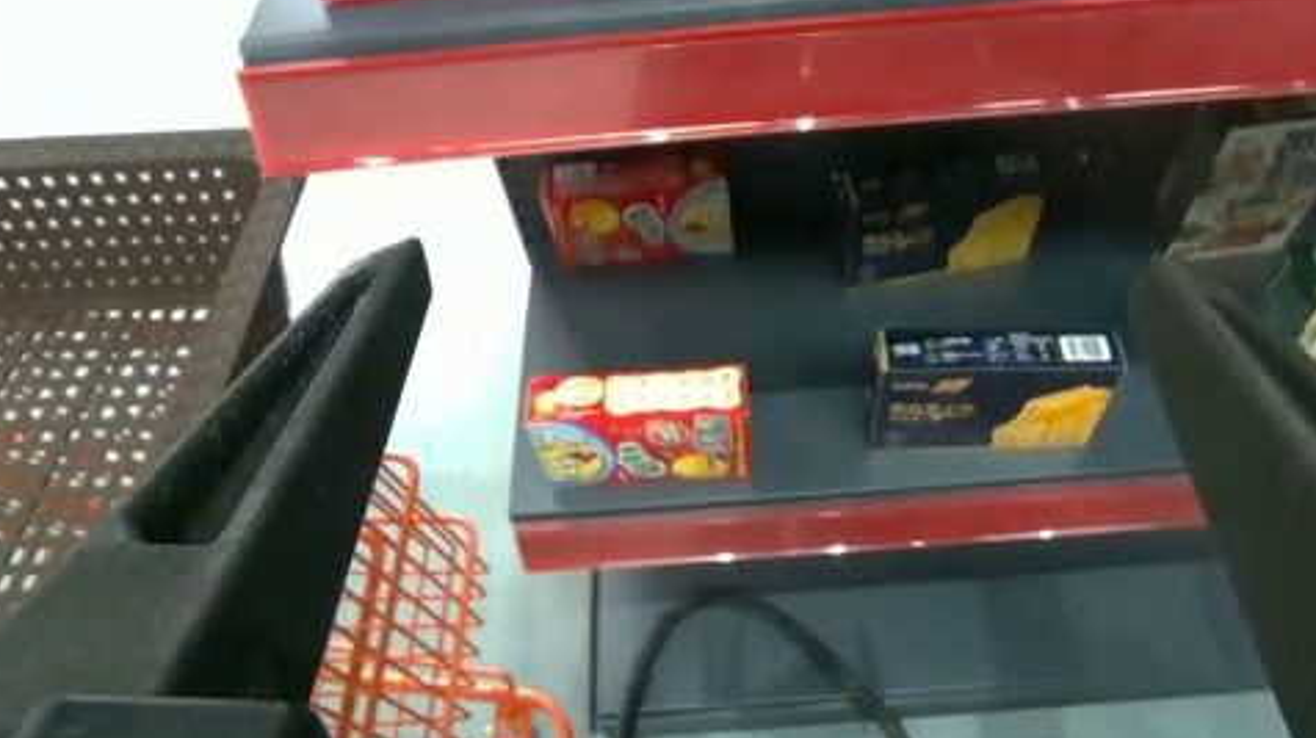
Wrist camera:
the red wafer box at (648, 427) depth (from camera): 25.4 in
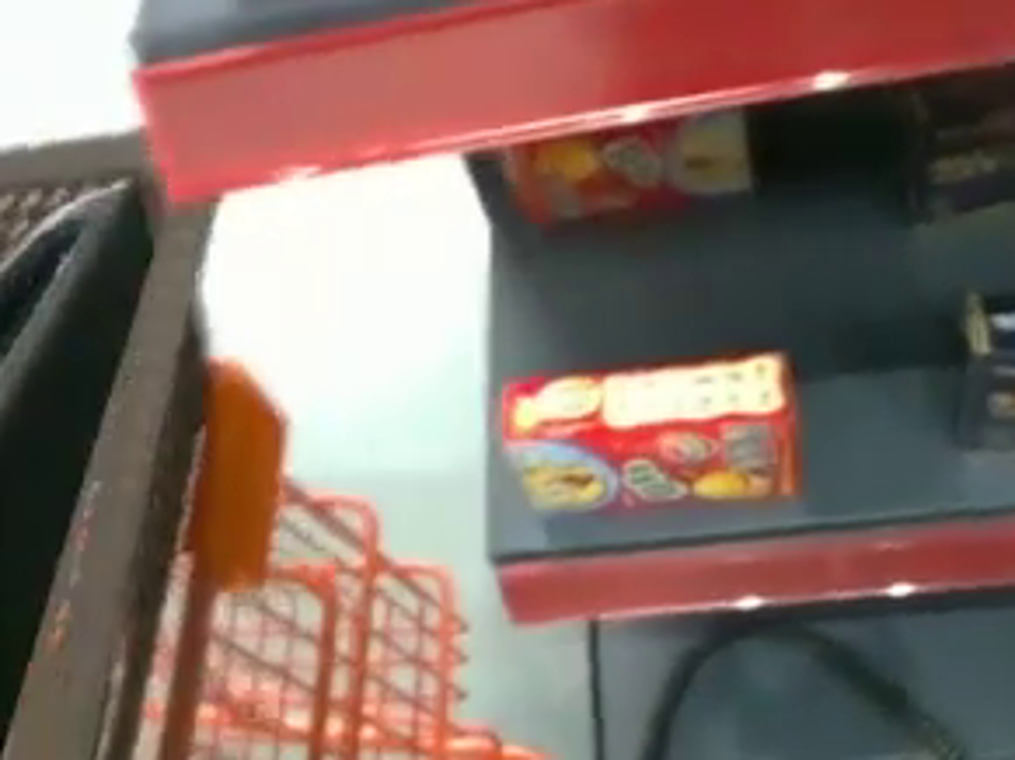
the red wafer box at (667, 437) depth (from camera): 24.3 in
